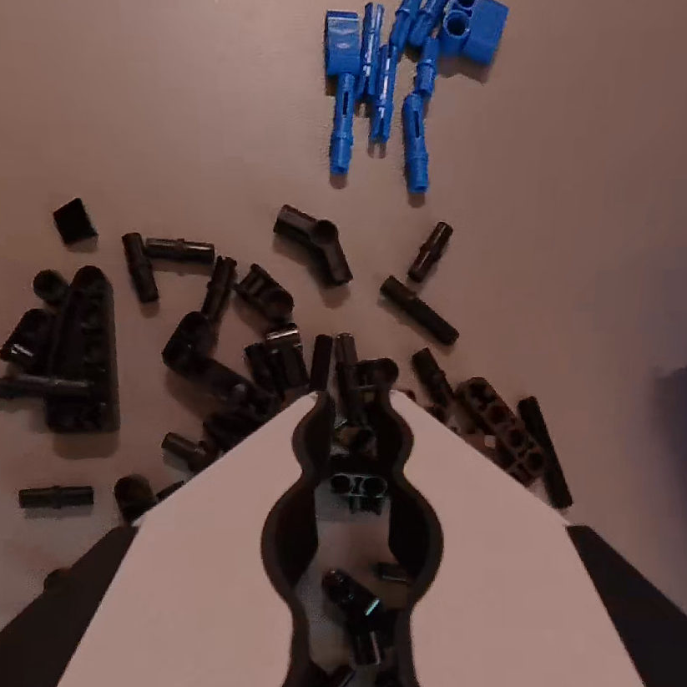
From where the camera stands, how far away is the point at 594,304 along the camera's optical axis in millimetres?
190

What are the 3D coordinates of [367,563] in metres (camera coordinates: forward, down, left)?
(0.169, 0.058, -0.006)

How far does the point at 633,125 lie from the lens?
0.658ft

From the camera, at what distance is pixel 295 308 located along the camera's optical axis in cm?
17.8

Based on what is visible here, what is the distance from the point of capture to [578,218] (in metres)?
0.194

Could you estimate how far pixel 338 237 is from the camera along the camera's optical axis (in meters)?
0.183

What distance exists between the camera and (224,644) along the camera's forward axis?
72 millimetres

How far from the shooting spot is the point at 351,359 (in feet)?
0.563

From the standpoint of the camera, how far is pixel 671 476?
18.5 cm

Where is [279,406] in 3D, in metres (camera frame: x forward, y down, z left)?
(0.168, 0.017, 0.016)

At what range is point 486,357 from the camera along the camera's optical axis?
0.183 meters
